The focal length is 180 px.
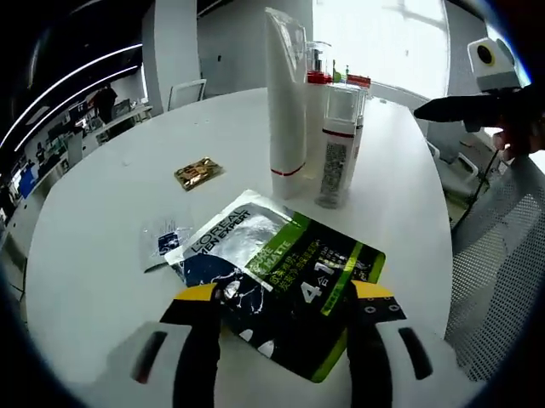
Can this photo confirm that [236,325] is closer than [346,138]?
Yes

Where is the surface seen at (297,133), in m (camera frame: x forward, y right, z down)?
(0.154, 0.019, -0.064)

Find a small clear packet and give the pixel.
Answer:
(162, 244)

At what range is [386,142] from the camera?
0.347 meters

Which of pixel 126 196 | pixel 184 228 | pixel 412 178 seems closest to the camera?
pixel 184 228

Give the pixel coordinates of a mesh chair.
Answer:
(498, 280)

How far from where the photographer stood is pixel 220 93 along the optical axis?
9.318 ft

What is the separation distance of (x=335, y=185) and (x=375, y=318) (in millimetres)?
125

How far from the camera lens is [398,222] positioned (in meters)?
0.168

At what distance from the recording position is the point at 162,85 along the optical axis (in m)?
1.735

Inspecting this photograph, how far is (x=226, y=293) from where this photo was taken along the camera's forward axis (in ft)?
0.376

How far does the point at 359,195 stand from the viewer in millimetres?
202

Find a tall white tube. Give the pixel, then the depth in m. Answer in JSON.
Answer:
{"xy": [287, 102], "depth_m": 0.130}

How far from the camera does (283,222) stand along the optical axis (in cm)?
16.4

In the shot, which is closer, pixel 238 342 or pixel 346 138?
pixel 238 342

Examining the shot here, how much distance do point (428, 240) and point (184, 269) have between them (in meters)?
0.246

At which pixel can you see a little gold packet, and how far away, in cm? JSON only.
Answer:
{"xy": [197, 172], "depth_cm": 24.4}

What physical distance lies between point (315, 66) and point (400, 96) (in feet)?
7.208

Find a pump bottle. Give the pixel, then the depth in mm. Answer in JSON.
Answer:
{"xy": [318, 93], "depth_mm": 154}

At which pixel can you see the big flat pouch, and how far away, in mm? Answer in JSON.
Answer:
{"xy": [277, 272], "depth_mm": 128}

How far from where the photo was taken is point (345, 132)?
128 millimetres

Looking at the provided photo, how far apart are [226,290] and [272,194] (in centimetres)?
12.1

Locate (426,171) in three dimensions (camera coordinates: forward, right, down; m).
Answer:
(0.257, 0.291, -0.063)
